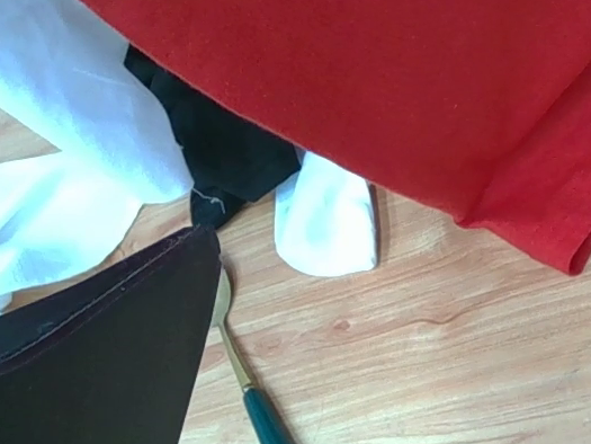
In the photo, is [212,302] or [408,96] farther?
[408,96]

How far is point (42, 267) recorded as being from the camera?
0.578m

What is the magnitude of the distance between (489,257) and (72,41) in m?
0.222

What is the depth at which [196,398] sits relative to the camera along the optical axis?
17.36 inches

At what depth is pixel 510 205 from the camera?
0.347 meters

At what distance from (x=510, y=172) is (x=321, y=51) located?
15.5 cm

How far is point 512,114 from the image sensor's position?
31.5cm

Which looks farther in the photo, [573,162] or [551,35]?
[573,162]

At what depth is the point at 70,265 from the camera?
0.557 m

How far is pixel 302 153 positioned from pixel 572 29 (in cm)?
17.2

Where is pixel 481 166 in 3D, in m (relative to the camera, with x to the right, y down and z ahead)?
(0.088, -0.026, 0.334)

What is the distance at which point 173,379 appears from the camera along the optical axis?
13.4 centimetres

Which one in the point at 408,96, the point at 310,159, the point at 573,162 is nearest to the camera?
the point at 408,96

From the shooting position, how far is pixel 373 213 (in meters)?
0.395

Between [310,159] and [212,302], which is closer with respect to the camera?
[212,302]

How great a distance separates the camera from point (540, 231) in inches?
13.05

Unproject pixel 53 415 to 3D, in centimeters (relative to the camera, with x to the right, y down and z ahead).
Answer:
(-2.8, 2.3, 9.5)

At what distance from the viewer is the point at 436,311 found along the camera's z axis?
1.185ft

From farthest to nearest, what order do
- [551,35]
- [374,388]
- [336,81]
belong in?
[374,388] → [551,35] → [336,81]

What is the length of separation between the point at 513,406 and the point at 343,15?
19.4 cm

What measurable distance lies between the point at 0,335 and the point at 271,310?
332mm

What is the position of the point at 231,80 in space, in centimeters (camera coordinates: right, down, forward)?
(-1.8, -4.2, 22.1)

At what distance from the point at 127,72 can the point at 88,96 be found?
22mm
